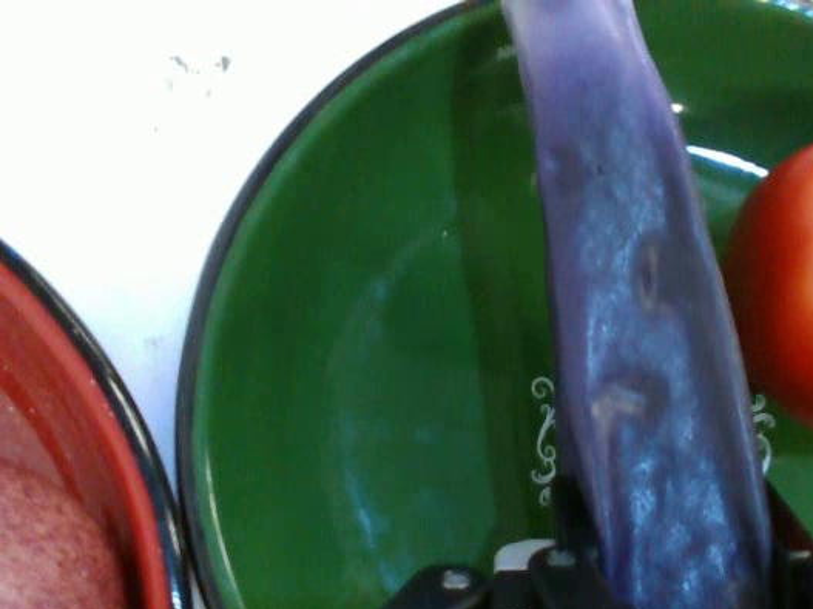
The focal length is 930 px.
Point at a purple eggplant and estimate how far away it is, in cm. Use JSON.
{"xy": [653, 401], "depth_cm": 16.4}
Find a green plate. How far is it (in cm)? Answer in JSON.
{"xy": [361, 417], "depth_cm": 23.3}
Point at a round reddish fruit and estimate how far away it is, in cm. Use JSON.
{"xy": [64, 608], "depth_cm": 17.9}
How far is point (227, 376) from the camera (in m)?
0.207
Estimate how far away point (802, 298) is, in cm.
19.7
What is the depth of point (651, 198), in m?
0.173
